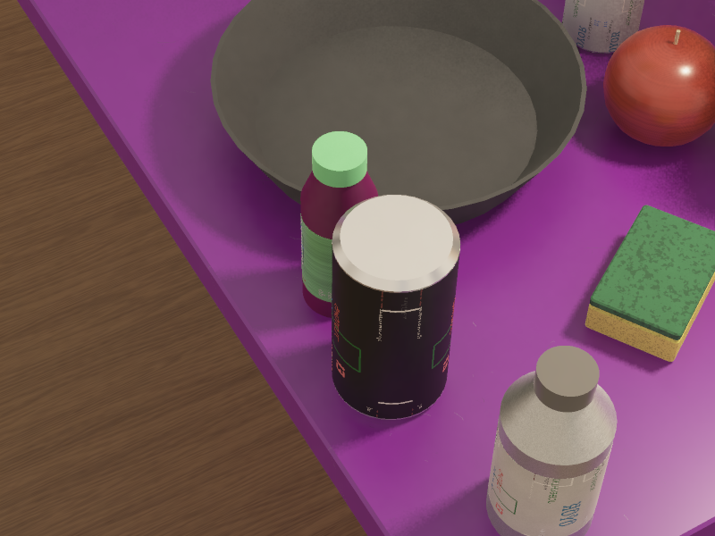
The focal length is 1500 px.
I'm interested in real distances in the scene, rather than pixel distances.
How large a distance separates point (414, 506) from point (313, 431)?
0.076 meters

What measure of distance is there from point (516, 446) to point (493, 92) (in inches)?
13.61

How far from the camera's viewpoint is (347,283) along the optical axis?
2.494ft

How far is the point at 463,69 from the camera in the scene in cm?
102.0

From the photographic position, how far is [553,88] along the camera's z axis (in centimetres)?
98.2

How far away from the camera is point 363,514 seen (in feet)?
2.674

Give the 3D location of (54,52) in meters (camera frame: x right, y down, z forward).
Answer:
(-0.216, -0.153, 1.063)

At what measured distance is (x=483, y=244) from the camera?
92.4 cm

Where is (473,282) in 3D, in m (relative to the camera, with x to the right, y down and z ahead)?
(0.070, 0.009, 0.904)

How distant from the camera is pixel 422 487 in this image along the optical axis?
0.812m

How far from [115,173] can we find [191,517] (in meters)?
0.529

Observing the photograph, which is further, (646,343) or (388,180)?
(388,180)

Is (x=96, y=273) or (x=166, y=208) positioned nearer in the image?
(x=166, y=208)

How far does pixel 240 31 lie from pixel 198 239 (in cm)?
15.5

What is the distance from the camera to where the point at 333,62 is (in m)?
1.022

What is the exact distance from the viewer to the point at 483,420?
33.08 inches
